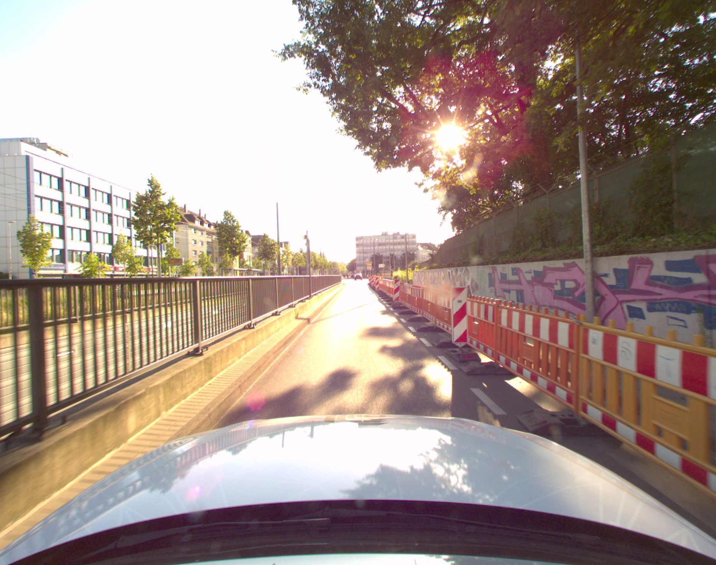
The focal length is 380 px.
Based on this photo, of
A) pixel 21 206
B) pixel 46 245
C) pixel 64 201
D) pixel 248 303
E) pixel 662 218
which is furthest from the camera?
pixel 64 201

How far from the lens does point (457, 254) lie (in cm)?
2413

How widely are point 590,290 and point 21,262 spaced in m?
60.9

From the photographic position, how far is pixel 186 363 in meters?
4.28

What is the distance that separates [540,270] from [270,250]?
98.3 feet

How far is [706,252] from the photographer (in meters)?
5.30

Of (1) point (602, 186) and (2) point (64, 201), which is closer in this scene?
(1) point (602, 186)

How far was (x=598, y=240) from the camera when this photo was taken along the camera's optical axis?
9.75m

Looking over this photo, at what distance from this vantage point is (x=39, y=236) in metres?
26.3

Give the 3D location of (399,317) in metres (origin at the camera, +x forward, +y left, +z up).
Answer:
(13.27, -1.44, -1.20)

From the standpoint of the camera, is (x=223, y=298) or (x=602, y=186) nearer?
(x=223, y=298)

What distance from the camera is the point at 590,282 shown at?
7.65 meters

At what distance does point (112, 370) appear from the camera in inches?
126

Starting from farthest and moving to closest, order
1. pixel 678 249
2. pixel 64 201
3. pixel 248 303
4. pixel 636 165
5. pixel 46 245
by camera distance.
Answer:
1. pixel 64 201
2. pixel 46 245
3. pixel 636 165
4. pixel 248 303
5. pixel 678 249

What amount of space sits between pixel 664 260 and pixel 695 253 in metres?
0.53

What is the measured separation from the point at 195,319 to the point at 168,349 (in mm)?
689

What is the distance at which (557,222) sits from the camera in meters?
12.2

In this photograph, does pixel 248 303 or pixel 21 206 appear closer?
pixel 248 303

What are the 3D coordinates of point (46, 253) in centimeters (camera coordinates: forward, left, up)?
(2616, 2220, 202)

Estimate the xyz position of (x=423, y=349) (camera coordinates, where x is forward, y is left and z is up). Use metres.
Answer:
(7.50, -1.28, -1.30)

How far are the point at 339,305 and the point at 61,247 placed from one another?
171 ft

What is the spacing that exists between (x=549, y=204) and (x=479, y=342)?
26.8 ft

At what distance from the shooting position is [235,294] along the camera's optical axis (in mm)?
6522
